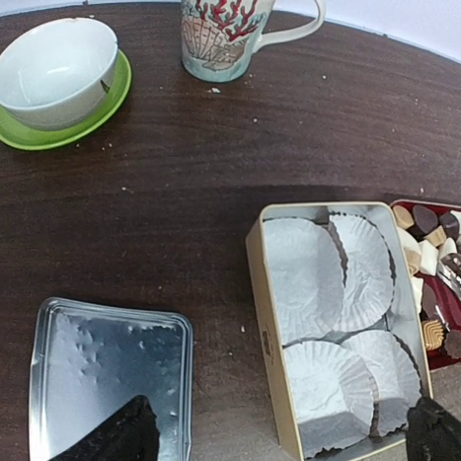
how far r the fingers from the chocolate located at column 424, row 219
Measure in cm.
27.6cm in a straight line.
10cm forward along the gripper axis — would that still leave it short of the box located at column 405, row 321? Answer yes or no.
yes
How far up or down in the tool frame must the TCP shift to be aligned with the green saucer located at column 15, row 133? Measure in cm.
In the gripper's frame, the vertical correction needed to align with the green saucer located at column 15, row 133 is 8.9cm up.
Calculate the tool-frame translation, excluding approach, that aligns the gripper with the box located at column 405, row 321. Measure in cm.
The in-plane displacement from the gripper axis to the box located at column 405, row 321 amounts to 10.2cm to the right and 7.6cm down.
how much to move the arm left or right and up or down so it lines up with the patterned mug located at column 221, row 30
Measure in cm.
Needs 5.5cm to the left and 16.0cm up to point at the patterned mug located at column 221, row 30.
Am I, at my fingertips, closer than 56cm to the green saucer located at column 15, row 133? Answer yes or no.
yes
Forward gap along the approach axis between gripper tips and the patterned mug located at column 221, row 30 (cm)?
It's 24.1cm.
